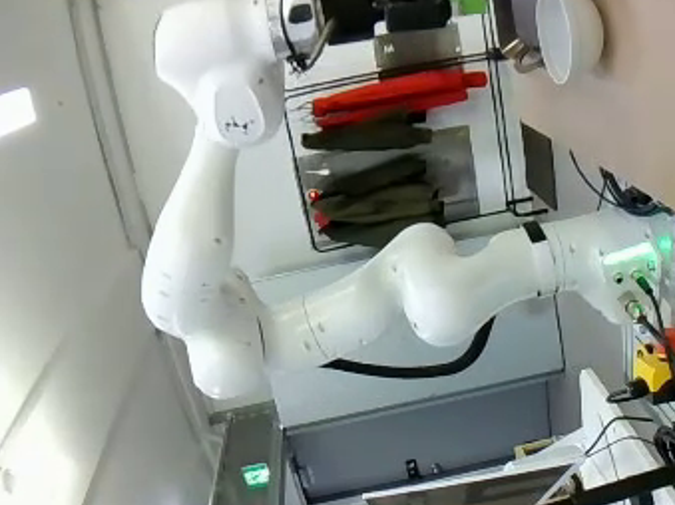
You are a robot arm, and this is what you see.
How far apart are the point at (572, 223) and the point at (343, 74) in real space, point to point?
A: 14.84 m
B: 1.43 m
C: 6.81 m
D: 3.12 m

D: 3.12 m

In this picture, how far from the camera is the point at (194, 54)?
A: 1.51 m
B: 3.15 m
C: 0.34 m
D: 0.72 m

D: 0.72 m

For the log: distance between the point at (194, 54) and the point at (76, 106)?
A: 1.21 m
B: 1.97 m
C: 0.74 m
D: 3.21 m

D: 3.21 m

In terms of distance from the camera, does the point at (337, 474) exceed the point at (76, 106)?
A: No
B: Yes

B: Yes

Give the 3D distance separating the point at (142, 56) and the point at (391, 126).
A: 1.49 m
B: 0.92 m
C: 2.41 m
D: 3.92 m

A: 1.49 m

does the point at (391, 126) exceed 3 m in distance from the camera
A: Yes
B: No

A: Yes

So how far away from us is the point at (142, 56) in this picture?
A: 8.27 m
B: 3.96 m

B: 3.96 m

